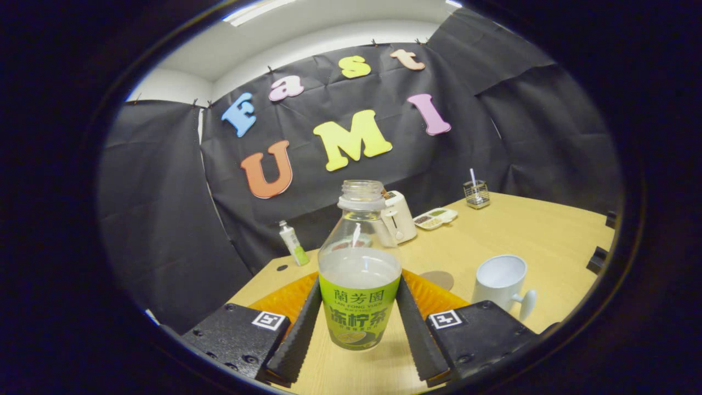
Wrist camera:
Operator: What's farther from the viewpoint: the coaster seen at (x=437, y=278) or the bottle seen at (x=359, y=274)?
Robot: I'd go with the coaster.
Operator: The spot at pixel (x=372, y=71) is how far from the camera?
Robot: 80.0cm, roughly.
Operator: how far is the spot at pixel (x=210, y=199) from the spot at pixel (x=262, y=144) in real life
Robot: I'd say 47.9cm.
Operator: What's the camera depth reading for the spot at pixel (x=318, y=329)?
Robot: 23.3cm, roughly.
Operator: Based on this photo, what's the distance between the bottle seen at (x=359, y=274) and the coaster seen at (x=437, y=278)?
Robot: They're about 29.9cm apart.
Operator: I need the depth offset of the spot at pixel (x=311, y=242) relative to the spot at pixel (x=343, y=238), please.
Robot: Around 73.1cm deeper.
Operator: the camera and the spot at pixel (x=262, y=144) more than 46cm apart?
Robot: yes
